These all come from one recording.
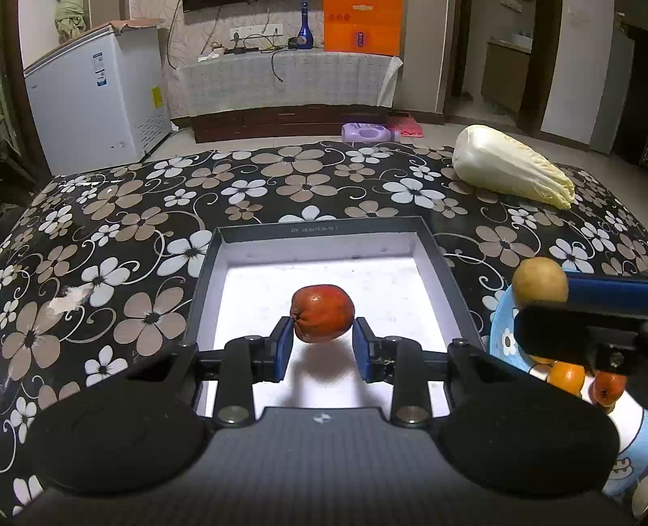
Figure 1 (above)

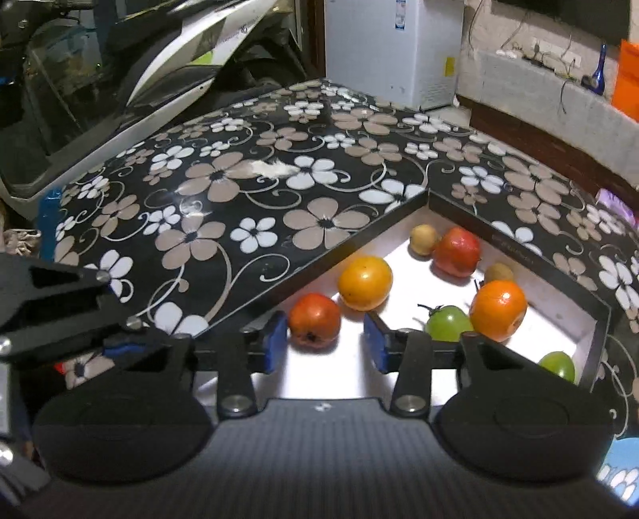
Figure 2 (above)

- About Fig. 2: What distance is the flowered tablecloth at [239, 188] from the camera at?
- 30.1 centimeters
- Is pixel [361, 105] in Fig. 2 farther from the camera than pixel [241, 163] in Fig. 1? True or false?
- True
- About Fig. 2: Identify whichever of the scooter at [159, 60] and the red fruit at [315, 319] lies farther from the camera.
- The scooter
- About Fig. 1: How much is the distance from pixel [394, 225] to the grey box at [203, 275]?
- 15.3 centimeters
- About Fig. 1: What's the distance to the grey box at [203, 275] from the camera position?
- 19.9 centimeters
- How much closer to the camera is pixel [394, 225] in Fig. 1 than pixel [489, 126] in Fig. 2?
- 120.1 centimeters
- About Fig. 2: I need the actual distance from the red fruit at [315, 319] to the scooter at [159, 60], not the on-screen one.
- 99.7 centimeters
